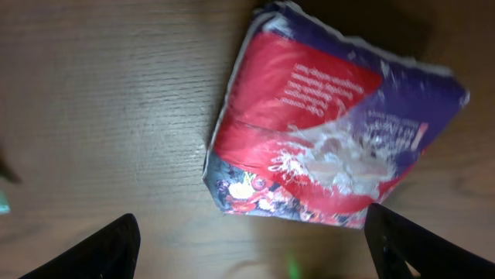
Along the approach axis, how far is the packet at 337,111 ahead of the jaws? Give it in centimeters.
about 5.9 centimeters
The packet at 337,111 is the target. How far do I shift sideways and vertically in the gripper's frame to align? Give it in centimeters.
5.0 centimeters to the right, then 2.8 centimeters up
